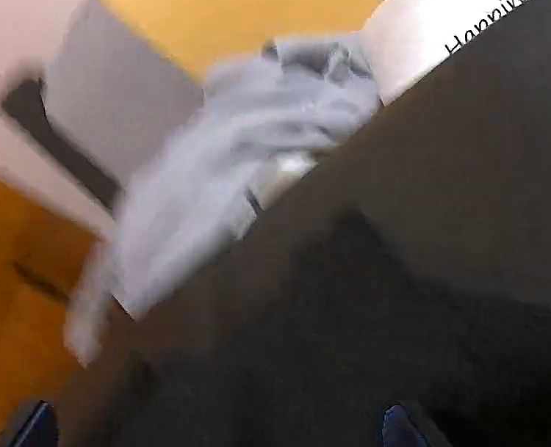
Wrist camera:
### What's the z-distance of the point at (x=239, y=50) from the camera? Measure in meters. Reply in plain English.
The point at (x=239, y=50) has a depth from the camera of 0.82 meters.

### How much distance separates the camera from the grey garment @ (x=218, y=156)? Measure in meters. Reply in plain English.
The grey garment @ (x=218, y=156) has a depth from the camera of 0.70 meters.

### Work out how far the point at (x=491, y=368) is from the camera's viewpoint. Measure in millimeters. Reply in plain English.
The point at (x=491, y=368) has a depth from the camera of 157 millimeters.

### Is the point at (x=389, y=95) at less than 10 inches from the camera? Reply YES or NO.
NO

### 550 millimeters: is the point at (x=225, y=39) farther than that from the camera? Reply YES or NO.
YES

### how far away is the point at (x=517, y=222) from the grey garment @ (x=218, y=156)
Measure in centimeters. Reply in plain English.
In the real scene, the grey garment @ (x=218, y=156) and the point at (x=517, y=222) are separated by 56 centimeters, point to point.

